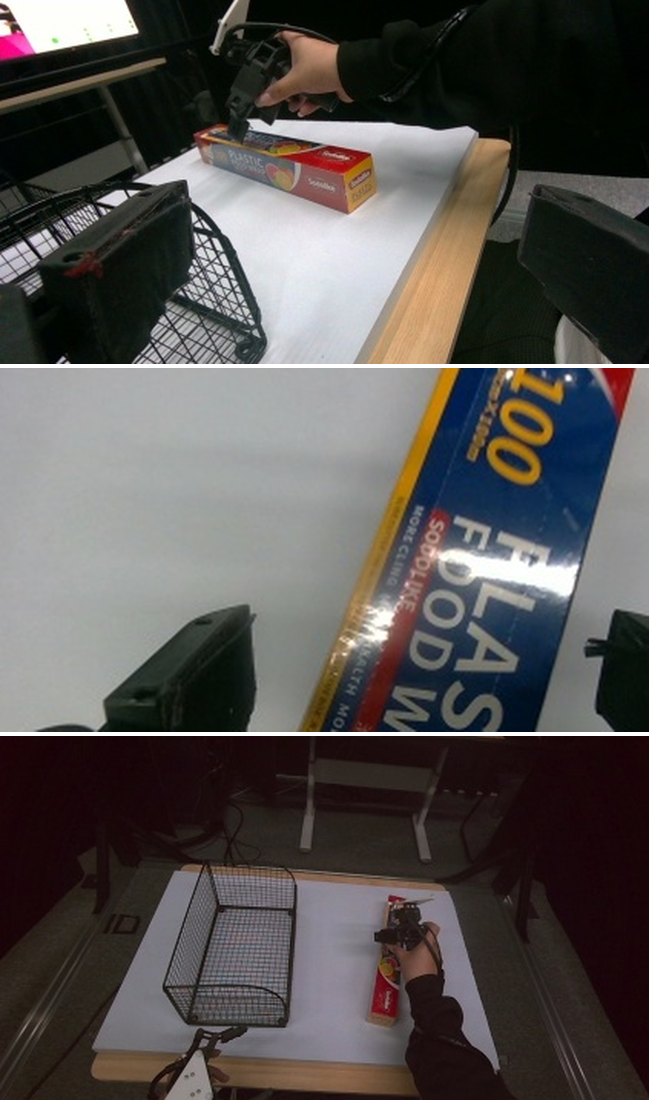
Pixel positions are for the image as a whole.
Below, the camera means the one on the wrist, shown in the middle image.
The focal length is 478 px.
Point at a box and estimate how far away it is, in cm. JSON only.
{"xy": [464, 683], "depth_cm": 11.3}
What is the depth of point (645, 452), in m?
0.186
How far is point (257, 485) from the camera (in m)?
0.187
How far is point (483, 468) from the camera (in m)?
0.127
